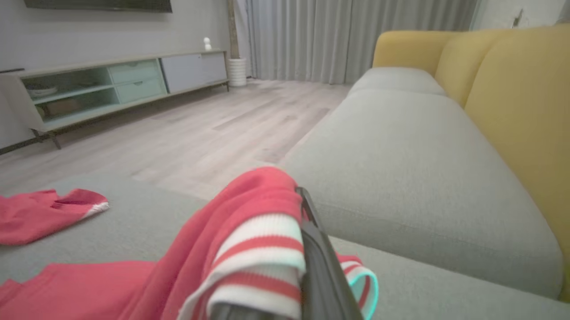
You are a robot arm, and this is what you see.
**What is the direct line distance between the surface at (x=180, y=174) and the surface at (x=212, y=148) in meters? Answer in JSON.**
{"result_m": 0.33}

**What's the range from the camera to the surface at (x=137, y=32) in meters? Answer in JSON.**
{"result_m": 2.04}

**From this vantage point, how far off is the surface at (x=212, y=148) in meters? Answer in JSON.**
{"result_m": 1.43}

**Would you say the surface at (x=180, y=174) or the surface at (x=127, y=147) is farther from the camera? Answer in JSON.**
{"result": "surface at (x=127, y=147)"}

**Pick the farther one: the surface at (x=368, y=50) or the surface at (x=394, y=266). Answer in JSON.**
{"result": "surface at (x=368, y=50)"}

**Is the gap between the camera and the surface at (x=335, y=233) smaller than 0.9 m? Answer in JSON.**
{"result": true}

